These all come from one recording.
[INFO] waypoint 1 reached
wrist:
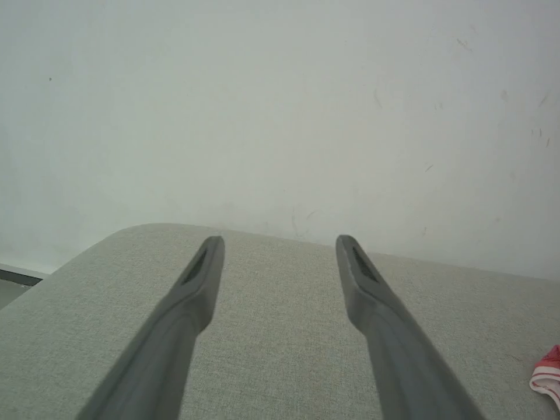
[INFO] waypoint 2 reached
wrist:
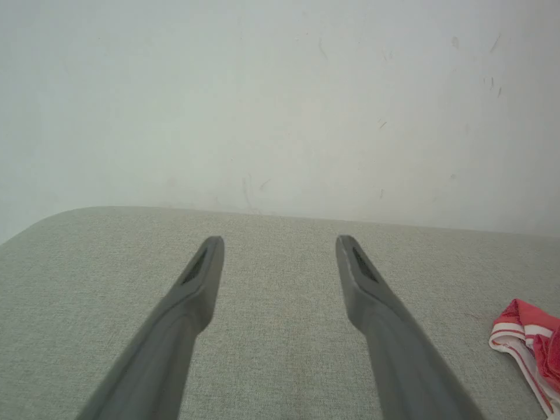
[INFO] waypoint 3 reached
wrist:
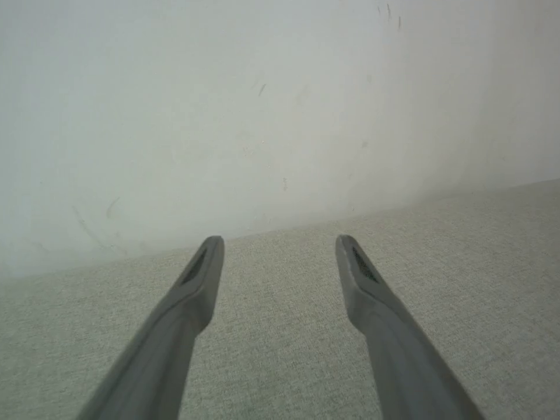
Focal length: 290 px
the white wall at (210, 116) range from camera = 13 inches
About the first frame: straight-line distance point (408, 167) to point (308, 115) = 8 inches
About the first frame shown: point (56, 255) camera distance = 29 inches
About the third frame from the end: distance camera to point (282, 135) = 21 inches
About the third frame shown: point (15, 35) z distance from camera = 10 inches
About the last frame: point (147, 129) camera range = 13 inches
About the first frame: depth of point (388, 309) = 3 inches
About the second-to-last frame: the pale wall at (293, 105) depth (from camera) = 19 inches
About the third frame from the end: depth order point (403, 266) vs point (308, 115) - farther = Point (308, 115)
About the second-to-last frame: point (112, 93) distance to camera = 18 inches
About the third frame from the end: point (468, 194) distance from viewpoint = 20 inches
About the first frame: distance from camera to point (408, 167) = 20 inches
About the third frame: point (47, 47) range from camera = 10 inches
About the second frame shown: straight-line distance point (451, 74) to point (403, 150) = 5 inches
